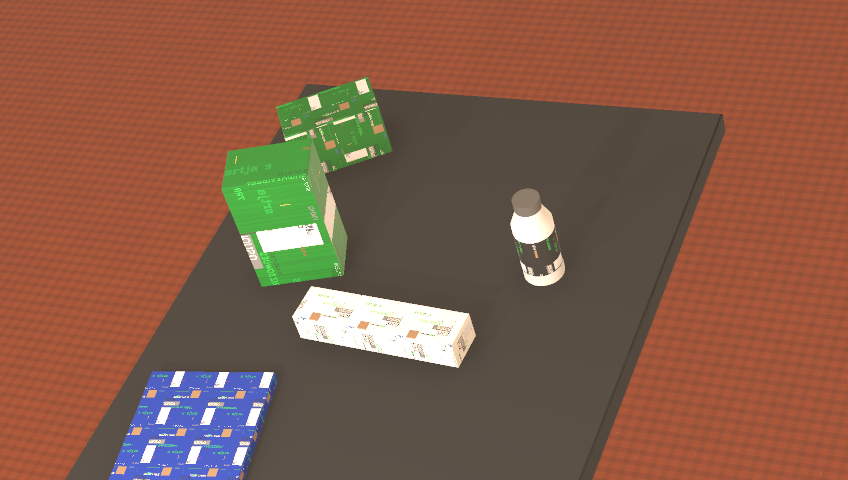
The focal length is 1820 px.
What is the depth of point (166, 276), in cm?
315.7
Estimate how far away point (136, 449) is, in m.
1.930
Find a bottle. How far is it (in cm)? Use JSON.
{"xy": [536, 239], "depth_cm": 193.5}
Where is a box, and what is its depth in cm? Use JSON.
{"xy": [338, 124], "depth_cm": 216.0}
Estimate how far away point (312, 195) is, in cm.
198.2
